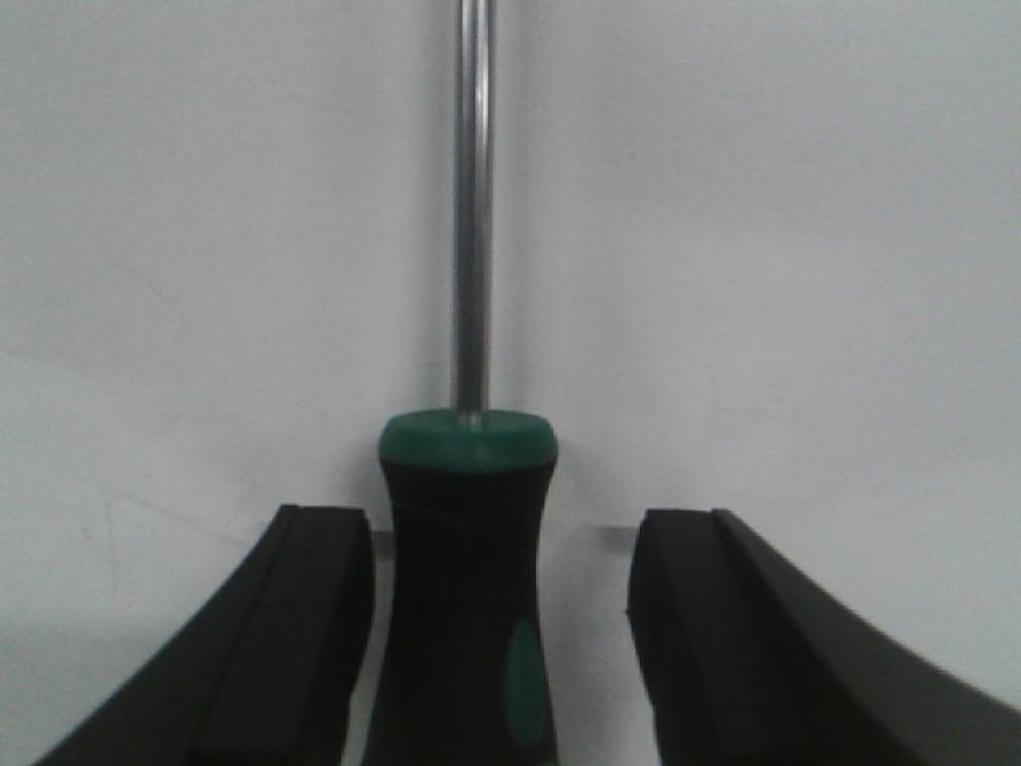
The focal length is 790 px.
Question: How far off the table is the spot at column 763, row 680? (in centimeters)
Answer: 5.2 centimeters

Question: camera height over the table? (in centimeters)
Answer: 12.8 centimeters

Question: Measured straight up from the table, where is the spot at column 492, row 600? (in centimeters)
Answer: 1.9 centimeters

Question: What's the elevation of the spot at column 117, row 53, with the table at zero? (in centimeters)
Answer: 0.0 centimeters

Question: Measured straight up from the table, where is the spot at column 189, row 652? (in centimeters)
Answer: 5.3 centimeters

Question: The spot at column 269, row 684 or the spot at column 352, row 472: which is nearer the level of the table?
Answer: the spot at column 352, row 472

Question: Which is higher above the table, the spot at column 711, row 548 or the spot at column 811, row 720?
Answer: the spot at column 811, row 720

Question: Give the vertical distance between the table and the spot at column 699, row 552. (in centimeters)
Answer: 2.8 centimeters

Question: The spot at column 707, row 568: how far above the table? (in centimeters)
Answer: 3.1 centimeters

